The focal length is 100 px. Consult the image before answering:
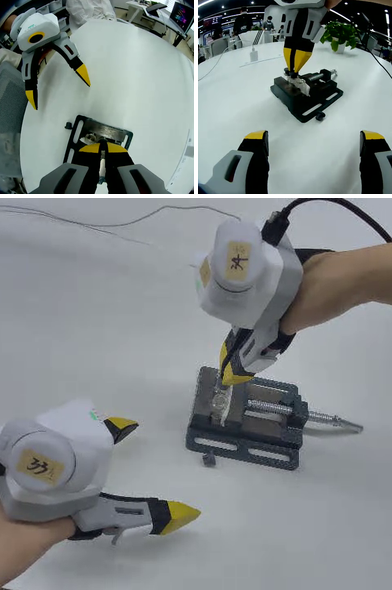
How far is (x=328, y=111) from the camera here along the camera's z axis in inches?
7.66

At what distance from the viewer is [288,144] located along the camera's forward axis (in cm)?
13.9

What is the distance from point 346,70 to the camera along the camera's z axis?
38.5cm

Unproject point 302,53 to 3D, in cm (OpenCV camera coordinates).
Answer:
(1.0, -7.3, 15.0)

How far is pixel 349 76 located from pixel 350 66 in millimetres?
174

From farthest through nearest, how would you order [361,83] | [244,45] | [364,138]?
[244,45] → [361,83] → [364,138]

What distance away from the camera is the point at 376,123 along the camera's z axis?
6.08 inches

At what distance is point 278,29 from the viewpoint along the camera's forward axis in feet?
14.987

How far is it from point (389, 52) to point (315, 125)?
213.68 inches

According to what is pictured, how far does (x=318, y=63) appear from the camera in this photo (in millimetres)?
433

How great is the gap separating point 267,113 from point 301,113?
70mm

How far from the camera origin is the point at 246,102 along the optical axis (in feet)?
0.691

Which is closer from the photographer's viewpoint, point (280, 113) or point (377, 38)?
point (280, 113)

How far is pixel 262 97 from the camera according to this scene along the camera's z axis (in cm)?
22.6

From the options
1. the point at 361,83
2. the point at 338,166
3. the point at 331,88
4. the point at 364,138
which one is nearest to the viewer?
the point at 364,138

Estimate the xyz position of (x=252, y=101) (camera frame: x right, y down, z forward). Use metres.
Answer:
(-0.102, 0.011, 0.215)

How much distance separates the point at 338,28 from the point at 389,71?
58.1 centimetres

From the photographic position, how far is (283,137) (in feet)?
0.488

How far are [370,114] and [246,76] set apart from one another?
39.7 cm

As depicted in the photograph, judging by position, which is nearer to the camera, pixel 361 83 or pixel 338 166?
pixel 338 166

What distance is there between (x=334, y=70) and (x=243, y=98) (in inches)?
11.06

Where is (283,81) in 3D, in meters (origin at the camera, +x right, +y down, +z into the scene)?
(-0.026, -0.034, 0.204)

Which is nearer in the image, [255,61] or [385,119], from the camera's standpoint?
[385,119]
